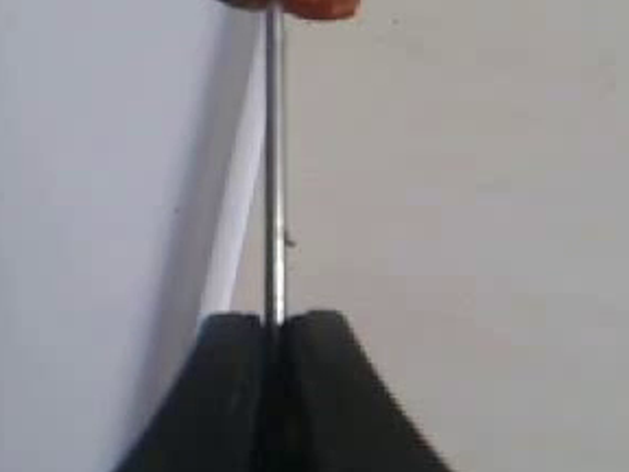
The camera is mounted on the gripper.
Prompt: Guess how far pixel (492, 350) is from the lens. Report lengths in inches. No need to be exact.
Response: Roughly 10 inches from the viewpoint.

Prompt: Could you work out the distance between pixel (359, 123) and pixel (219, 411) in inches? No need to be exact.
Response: Looks like 7 inches.

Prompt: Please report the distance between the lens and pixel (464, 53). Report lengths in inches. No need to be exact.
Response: Its depth is about 11 inches.

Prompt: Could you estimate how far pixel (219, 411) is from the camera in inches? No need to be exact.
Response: The depth is 4 inches.

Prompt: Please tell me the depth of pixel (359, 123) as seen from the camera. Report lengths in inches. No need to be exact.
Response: I'd estimate 11 inches.

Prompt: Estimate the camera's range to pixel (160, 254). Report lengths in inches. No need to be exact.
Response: Roughly 10 inches from the viewpoint.

